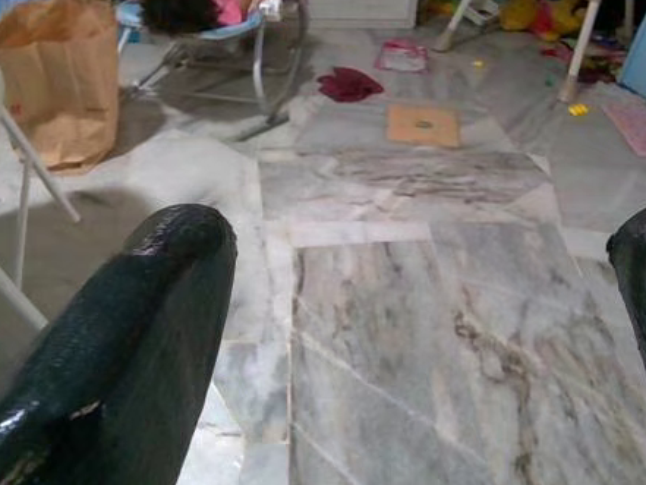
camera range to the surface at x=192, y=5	1376 mm.
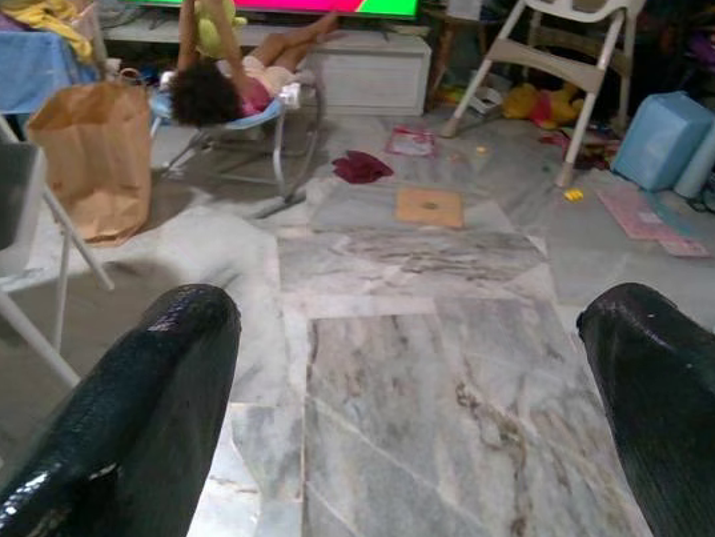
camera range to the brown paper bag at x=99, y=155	1306 mm.
